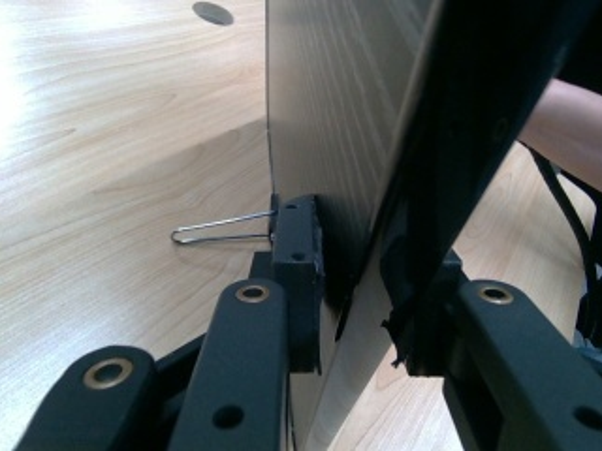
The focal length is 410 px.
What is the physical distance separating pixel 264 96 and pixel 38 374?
312 millimetres

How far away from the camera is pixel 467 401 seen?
72 millimetres

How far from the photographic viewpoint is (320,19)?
0.110m

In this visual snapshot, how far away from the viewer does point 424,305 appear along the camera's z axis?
79 mm

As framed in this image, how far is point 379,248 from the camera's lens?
68 millimetres

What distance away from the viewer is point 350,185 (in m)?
0.079

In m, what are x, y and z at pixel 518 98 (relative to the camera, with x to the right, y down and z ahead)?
(0.026, -0.015, 0.048)

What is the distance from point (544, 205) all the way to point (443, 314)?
1.645 feet

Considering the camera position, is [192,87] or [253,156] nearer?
[253,156]

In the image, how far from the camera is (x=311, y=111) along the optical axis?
14.3cm

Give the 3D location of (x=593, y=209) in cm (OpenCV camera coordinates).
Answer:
(39.2, -2.1, 53.8)

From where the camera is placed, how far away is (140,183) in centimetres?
29.2

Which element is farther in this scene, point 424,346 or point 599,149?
point 599,149

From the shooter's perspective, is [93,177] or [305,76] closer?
[305,76]

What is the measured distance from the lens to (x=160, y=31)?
0.418 m

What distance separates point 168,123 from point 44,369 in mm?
210

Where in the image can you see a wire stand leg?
(219, 226)

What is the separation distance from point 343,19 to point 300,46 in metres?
0.093

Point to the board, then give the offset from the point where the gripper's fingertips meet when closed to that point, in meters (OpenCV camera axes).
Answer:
(332, 123), offset (-0.004, -0.030, -0.017)
